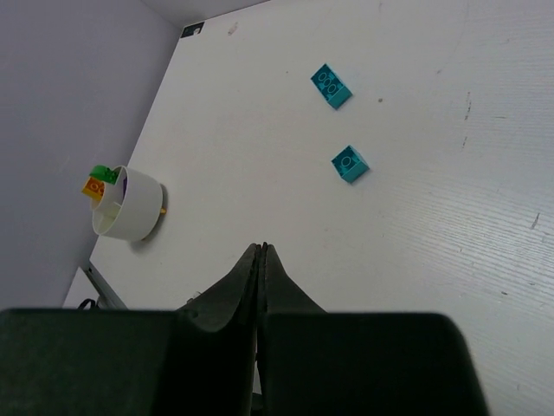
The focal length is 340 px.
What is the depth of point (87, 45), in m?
0.836
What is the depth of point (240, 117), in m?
0.636
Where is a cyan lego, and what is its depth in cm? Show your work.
Location: (333, 90)
Opposite edges: (322, 93), (338, 79)
Size in pixels = sqrt((338 - 322)**2 + (93 - 79)**2) = 21 px
Physical size ~ 3.0 cm
Distance from the camera = focal length * physical size / size in pixels = 340 * 3.0 / 21 = 48.6 cm
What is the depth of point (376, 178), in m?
0.410
